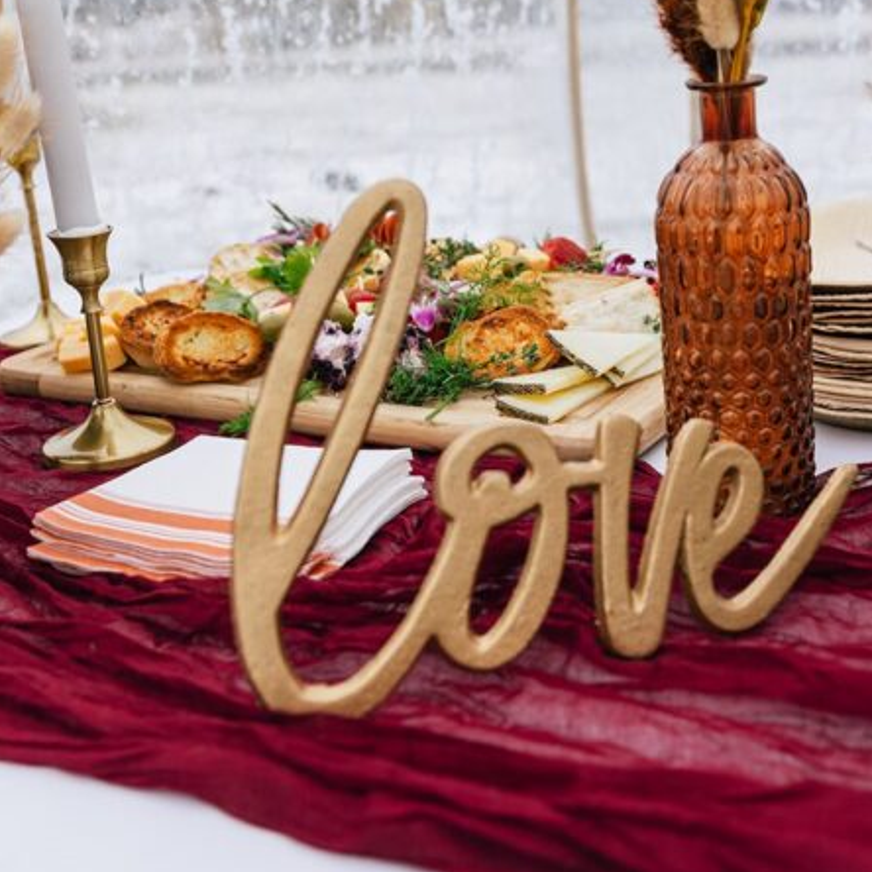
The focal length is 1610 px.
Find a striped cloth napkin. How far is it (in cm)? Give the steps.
Location: (201, 515)
Edge pixels: (36, 535), (421, 486)
Span in pixels = √((421 - 36)² + (535 - 486)²) = 388 px
Real span ≈ 22.0 cm
Distance = focal length × real span / span in pixels = 1610 × 22.0 / 388 = 91.3 cm
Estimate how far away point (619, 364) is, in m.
1.110
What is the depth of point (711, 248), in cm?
86.7
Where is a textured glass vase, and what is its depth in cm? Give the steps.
Location: (739, 291)
Edge pixels: (715, 85), (770, 509)
Span in pixels = √((770 - 715)² + (509 - 85)²) = 428 px
Real span ≈ 23.3 cm
Distance = focal length × real span / span in pixels = 1610 × 23.3 / 428 = 87.6 cm
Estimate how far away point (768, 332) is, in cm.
88.5
